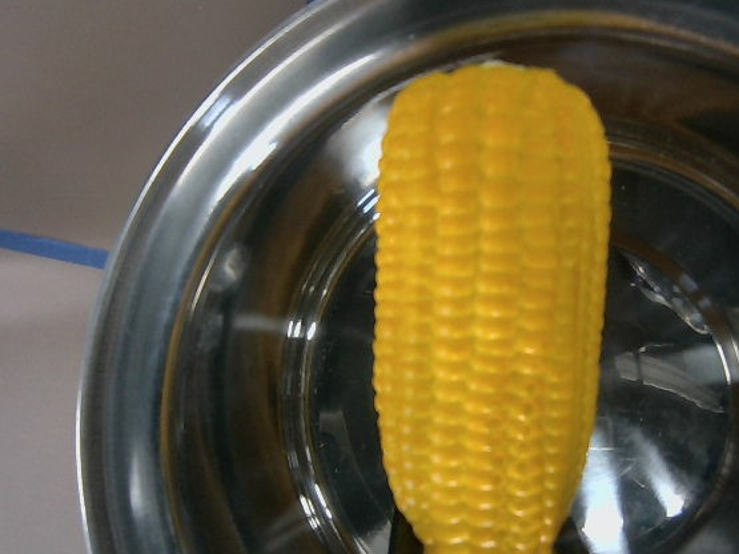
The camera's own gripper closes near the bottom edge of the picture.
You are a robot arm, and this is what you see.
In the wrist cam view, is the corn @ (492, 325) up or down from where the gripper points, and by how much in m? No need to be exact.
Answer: 0.06 meters up
